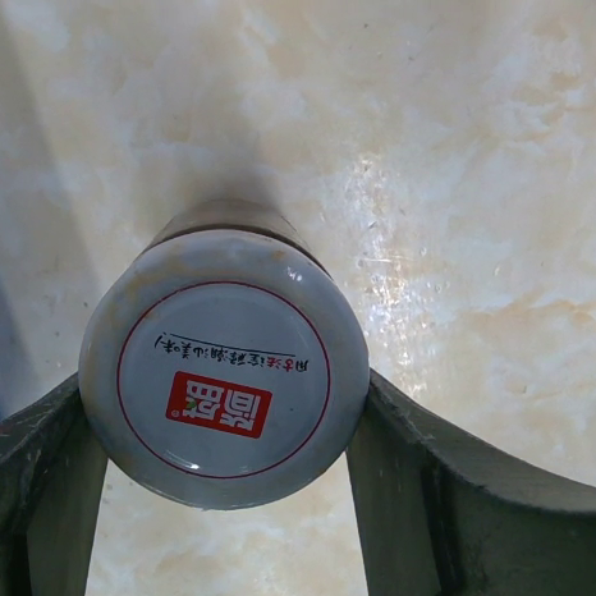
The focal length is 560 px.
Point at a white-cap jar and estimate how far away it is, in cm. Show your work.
Location: (224, 365)
Edges: (124, 470), (323, 271)
Span in pixels = √((323 - 124)² + (470 - 271)²) = 281 px
True span ≈ 6.0 cm
Distance from the camera = focal length · true span / span in pixels = 560 · 6.0 / 281 = 12.0 cm
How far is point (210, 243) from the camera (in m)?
0.112
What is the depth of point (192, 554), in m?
0.256
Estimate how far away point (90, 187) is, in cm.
21.4
